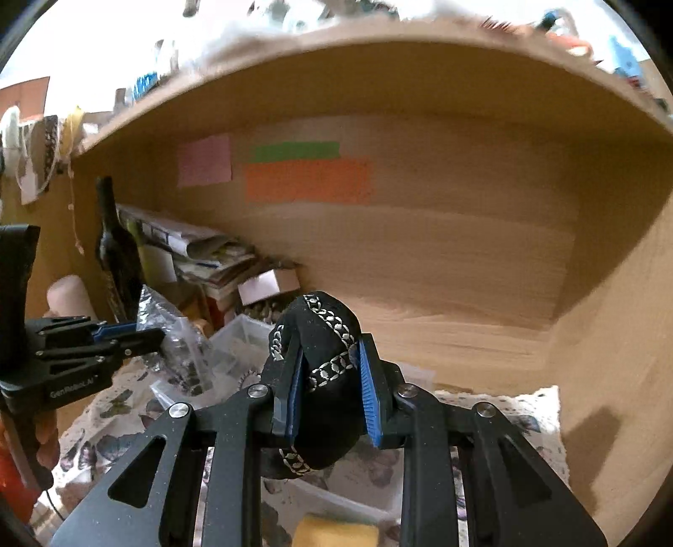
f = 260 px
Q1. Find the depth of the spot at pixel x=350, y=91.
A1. about 20.5 centimetres

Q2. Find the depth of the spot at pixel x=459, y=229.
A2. about 31.2 centimetres

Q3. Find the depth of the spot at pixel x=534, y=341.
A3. about 31.9 centimetres

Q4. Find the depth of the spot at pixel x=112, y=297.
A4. about 27.3 centimetres

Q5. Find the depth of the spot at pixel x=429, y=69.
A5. about 12.6 centimetres

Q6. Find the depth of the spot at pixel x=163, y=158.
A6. about 42.0 centimetres

